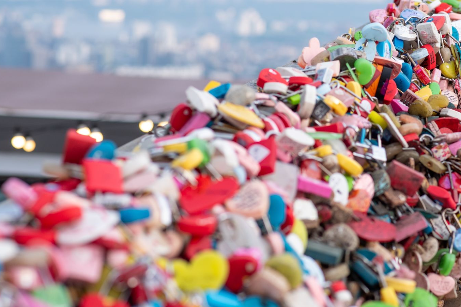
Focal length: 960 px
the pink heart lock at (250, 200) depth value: 32.0 in
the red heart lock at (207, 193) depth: 31.8 in
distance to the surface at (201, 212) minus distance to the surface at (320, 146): -6.7 in
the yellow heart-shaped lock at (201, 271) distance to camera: 28.9 in
